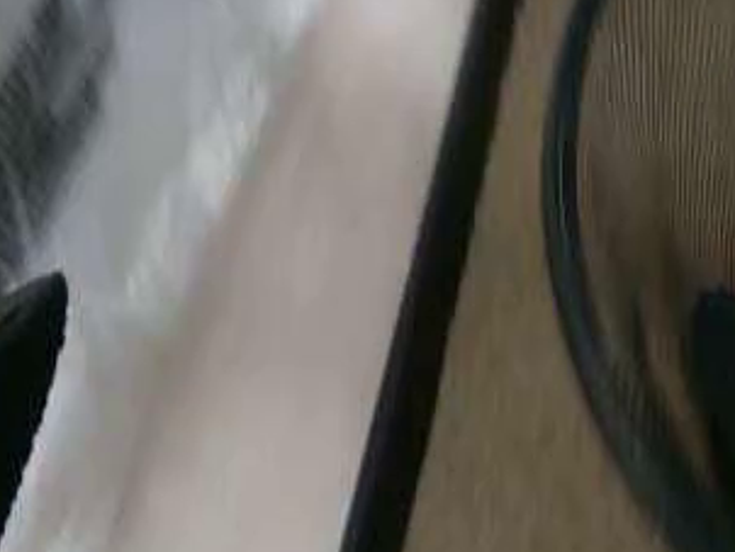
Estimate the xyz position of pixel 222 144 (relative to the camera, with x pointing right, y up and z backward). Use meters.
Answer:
(-0.062, 0.041, -0.331)

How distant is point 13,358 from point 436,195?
440 millimetres

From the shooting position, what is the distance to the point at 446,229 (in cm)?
52.9

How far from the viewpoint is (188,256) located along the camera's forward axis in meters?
0.334

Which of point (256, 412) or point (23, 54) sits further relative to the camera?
point (256, 412)

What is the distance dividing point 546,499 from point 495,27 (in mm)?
269

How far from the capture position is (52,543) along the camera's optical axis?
26.0 centimetres

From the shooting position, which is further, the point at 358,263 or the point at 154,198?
the point at 358,263

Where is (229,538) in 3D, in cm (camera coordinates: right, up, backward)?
(-6.7, -9.6, -37.9)

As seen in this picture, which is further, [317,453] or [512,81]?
[512,81]

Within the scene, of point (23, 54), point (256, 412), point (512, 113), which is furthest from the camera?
point (512, 113)

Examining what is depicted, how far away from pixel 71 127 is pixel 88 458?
9.2cm

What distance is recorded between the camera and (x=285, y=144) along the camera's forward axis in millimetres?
420

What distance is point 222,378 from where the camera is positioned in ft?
1.241

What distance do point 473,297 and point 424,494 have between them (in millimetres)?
102

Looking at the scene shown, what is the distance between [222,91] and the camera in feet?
1.088

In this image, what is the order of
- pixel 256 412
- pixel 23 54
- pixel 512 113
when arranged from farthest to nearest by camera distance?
pixel 512 113 > pixel 256 412 > pixel 23 54

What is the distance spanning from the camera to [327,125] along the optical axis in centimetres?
44.9

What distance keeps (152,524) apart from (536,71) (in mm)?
361

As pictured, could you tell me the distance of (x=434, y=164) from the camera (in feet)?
1.750

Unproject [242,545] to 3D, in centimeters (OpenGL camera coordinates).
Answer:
(-6.3, -10.1, -38.6)

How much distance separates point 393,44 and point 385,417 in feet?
0.574

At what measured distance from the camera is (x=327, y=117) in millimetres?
449
